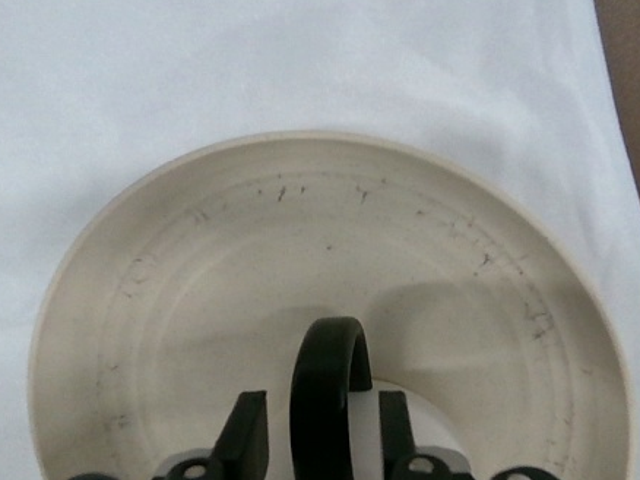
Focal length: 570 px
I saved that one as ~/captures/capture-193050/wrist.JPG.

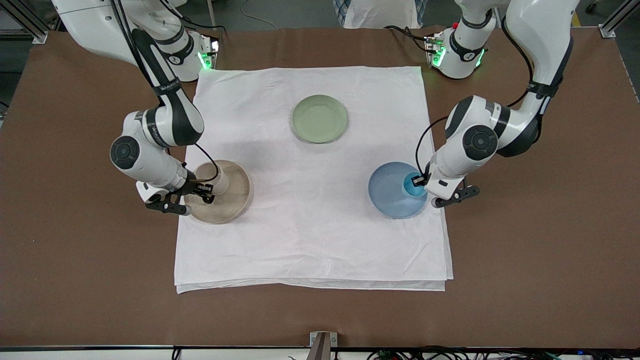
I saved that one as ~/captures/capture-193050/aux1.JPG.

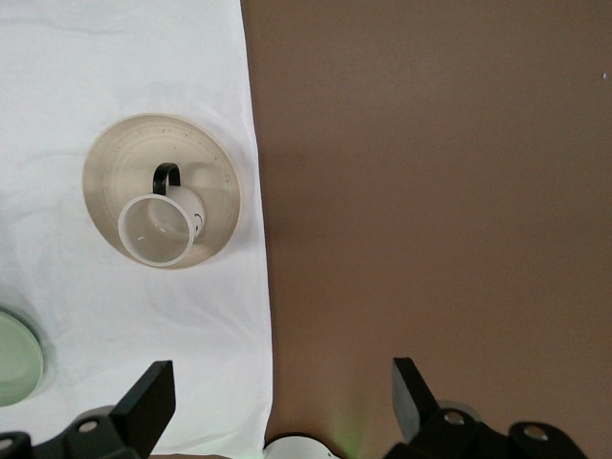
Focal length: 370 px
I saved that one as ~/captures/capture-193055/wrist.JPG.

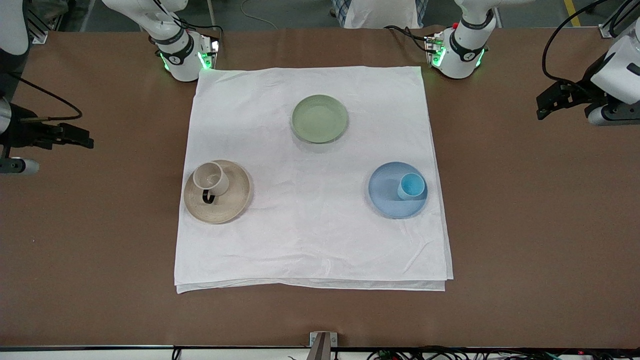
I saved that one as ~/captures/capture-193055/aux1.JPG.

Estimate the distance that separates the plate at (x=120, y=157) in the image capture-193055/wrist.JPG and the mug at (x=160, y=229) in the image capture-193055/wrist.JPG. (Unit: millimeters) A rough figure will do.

118 millimetres

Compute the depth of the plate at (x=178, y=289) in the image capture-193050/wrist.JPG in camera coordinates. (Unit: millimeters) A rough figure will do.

234 millimetres

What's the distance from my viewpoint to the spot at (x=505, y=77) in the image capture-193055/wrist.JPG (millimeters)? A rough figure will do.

492 millimetres

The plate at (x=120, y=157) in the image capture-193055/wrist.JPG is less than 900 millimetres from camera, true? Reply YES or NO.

YES

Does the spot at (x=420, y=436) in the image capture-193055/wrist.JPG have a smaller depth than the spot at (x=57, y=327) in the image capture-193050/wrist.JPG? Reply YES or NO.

YES

